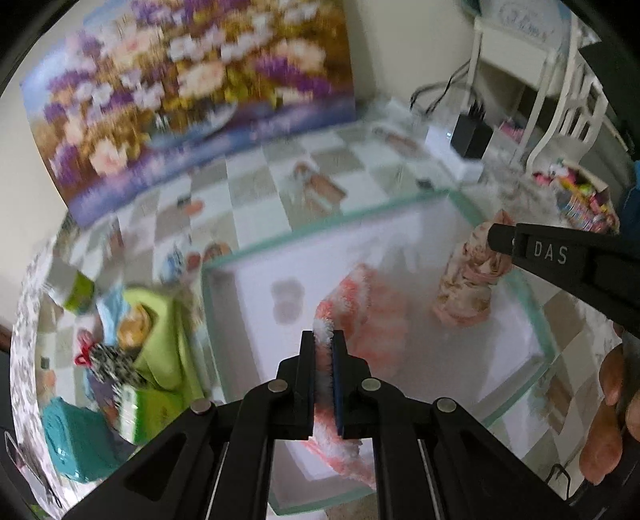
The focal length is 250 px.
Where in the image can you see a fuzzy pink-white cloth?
(359, 304)

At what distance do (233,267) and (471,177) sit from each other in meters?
0.355

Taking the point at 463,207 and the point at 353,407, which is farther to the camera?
the point at 463,207

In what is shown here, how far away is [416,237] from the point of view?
256 mm

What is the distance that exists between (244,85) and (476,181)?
39.3cm

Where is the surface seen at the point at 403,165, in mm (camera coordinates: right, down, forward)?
(123, -161, 319)

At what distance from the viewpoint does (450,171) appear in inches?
12.50

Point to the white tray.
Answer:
(539, 332)

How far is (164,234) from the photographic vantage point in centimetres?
28.9

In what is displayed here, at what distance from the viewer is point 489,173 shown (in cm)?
32.0

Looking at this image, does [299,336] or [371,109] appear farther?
[371,109]

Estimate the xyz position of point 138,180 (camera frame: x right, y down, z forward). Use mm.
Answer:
(-322, -170, 328)

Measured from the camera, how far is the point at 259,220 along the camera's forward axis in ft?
0.928

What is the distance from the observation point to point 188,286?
9.82 inches

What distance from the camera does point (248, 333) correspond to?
21.7cm

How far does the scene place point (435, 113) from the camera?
1.378 feet

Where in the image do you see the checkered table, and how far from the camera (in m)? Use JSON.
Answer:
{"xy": [248, 188], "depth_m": 0.312}

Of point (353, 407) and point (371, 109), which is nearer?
point (353, 407)

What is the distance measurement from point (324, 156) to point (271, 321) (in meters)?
0.250

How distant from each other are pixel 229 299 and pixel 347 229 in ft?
0.468
